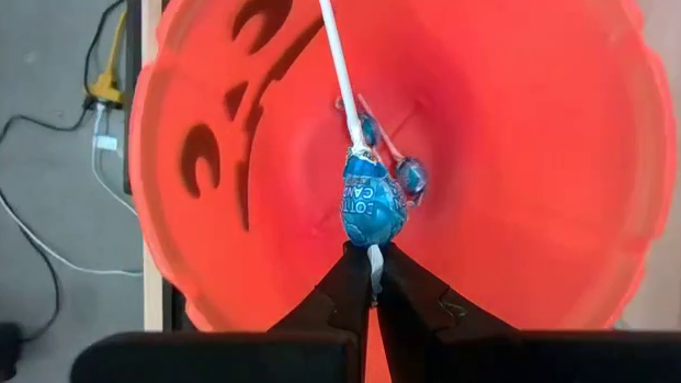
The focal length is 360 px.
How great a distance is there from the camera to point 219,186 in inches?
6.62

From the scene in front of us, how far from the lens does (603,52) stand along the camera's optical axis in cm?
12.0

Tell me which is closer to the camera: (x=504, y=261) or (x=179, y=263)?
(x=179, y=263)

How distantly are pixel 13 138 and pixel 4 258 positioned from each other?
1.227ft

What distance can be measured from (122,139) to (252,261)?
110.4 centimetres

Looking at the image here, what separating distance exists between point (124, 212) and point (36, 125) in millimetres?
368

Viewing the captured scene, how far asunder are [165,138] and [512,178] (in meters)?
0.16

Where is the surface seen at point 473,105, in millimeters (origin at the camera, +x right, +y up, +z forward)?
(77, 49, 205)

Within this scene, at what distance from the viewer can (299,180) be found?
23.6cm

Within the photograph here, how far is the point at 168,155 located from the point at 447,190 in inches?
6.60

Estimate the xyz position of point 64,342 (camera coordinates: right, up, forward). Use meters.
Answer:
(-0.882, -0.483, 1.114)

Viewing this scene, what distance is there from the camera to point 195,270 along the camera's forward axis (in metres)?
0.12

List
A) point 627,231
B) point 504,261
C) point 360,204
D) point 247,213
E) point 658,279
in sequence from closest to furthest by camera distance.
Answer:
point 360,204 < point 627,231 < point 504,261 < point 247,213 < point 658,279

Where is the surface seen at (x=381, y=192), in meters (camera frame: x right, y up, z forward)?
(0.011, 0.000, 0.101)

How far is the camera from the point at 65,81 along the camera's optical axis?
105.7 centimetres

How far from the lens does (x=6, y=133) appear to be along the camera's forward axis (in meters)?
1.07

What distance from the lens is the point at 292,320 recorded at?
0.198 feet

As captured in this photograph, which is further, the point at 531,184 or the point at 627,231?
the point at 531,184

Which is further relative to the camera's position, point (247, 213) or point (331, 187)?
point (331, 187)

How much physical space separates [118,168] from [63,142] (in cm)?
18.7

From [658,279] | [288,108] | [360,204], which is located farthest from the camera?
[658,279]

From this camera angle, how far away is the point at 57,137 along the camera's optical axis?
106.8 centimetres

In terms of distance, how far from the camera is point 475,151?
21.5cm
